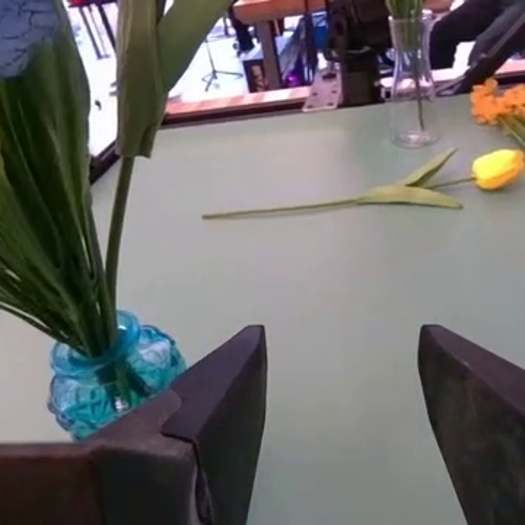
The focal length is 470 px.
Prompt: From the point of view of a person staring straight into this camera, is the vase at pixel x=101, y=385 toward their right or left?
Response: right

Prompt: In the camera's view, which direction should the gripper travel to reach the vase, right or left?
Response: left

